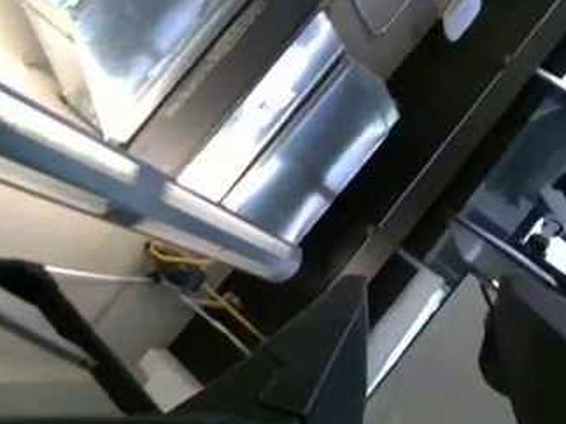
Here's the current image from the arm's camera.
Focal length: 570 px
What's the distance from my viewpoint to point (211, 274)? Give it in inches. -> 151.3 in
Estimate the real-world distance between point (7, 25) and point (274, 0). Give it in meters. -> 0.954 m
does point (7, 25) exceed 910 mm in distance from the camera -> yes
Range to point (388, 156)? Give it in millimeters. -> 3852 mm
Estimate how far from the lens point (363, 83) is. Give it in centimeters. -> 304.8 cm
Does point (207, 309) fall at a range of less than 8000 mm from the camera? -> yes
